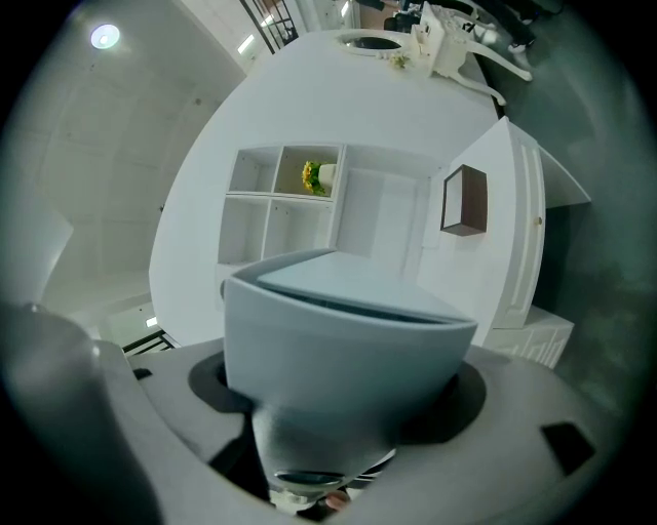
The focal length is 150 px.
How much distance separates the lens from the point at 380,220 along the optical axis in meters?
0.880

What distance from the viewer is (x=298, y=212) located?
0.953 m

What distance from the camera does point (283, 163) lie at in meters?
0.735

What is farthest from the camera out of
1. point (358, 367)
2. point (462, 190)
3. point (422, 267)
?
point (422, 267)

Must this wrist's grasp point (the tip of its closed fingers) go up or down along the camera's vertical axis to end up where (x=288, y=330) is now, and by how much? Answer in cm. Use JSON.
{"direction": "up", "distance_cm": 2.7}

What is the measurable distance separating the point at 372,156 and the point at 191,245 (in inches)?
65.06

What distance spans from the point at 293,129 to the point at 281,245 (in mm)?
720

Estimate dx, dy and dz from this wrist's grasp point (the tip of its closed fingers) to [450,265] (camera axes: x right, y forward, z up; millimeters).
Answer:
(490, 435, 20)

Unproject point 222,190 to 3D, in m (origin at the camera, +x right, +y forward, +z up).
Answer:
(-0.873, 1.036, 0.536)

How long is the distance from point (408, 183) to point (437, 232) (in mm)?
370

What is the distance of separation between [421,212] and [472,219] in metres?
0.493

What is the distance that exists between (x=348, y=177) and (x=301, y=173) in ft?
1.051

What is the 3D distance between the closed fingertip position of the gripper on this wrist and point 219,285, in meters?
0.982

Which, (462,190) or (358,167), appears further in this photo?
(358,167)

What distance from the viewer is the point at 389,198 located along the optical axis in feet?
2.820

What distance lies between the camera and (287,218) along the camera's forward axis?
0.934 m

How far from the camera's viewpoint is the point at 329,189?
78.4 cm

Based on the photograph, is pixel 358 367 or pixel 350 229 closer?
pixel 358 367

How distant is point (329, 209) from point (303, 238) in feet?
0.847

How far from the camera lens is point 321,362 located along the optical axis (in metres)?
0.050

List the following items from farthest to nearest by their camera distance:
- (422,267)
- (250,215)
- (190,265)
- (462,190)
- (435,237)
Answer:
1. (190,265)
2. (250,215)
3. (422,267)
4. (435,237)
5. (462,190)

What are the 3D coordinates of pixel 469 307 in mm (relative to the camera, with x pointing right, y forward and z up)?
(442, 386, -160)

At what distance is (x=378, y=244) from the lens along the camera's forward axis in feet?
2.930

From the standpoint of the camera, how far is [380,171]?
852 millimetres

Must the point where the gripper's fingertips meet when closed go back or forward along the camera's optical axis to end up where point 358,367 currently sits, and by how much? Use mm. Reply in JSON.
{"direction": "back", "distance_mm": 56}

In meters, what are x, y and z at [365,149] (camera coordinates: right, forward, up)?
(0.168, 0.655, 0.524)

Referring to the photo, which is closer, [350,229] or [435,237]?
[435,237]
